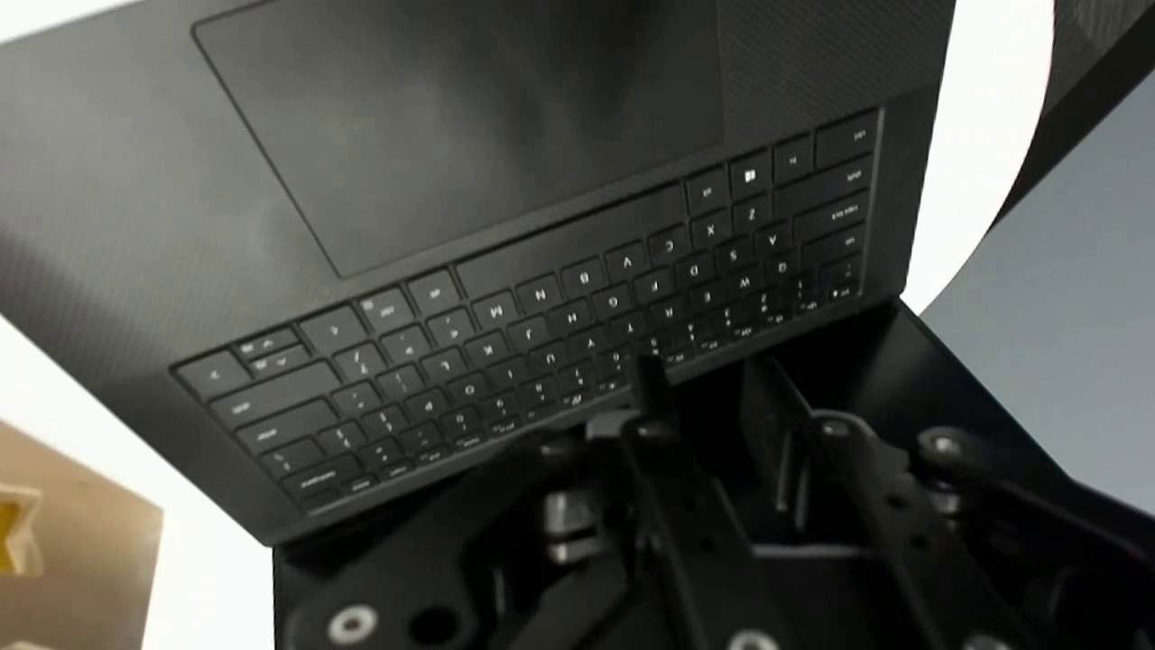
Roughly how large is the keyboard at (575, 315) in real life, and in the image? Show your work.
Physical size ≈ 28.8 cm
Edge pixels: (235, 441), (869, 208)
Size in the image = √((869 − 235)² + (441 − 208)²) = 675 px
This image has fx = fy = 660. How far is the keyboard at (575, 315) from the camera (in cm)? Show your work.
Depth = focal length × physical size ÷ size in the image = 660 × 28.8 ÷ 675 = 28.2 cm
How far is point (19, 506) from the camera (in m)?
0.236
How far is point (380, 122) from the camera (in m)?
0.207
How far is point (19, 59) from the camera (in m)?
0.170
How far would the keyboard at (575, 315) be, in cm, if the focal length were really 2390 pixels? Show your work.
Depth = focal length × physical size ÷ size in the image = 2390 × 28.8 ÷ 675 = 102.0 cm
